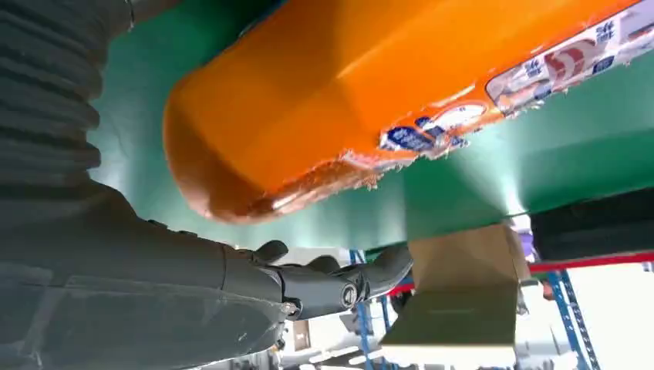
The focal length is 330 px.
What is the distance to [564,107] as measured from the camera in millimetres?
259

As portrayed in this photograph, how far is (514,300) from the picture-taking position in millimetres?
553

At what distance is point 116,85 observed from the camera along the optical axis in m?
0.176

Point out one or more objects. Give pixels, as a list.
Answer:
- bottle (371, 101)

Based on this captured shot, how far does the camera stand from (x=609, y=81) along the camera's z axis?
0.231 metres

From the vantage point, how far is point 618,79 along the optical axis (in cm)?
23.1

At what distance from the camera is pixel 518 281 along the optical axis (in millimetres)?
621

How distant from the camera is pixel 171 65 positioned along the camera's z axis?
0.166 metres
